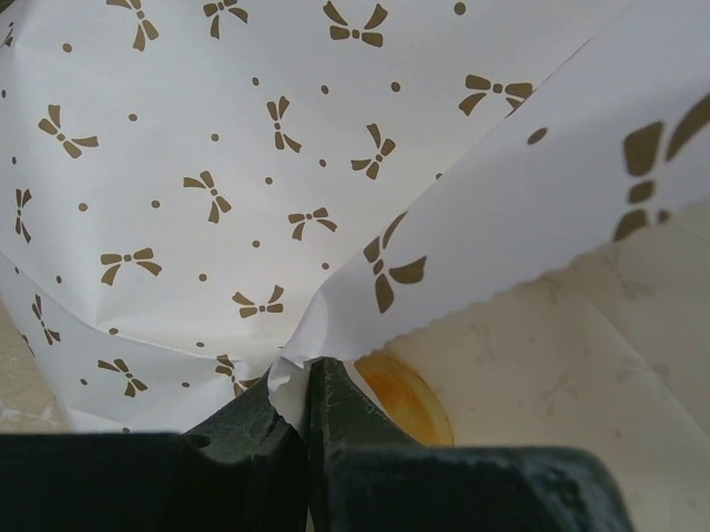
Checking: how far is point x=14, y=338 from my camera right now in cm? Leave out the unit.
28.9
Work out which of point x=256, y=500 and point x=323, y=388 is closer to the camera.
point x=256, y=500
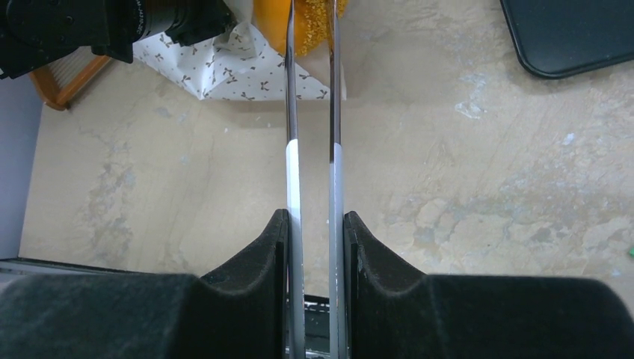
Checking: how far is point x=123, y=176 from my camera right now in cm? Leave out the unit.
53.5
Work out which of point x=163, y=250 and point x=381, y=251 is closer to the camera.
point x=381, y=251
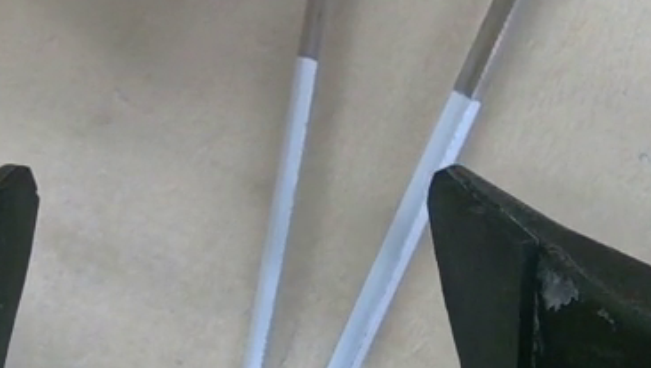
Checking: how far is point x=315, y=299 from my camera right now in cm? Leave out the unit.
23.4
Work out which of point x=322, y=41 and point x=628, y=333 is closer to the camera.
point x=628, y=333
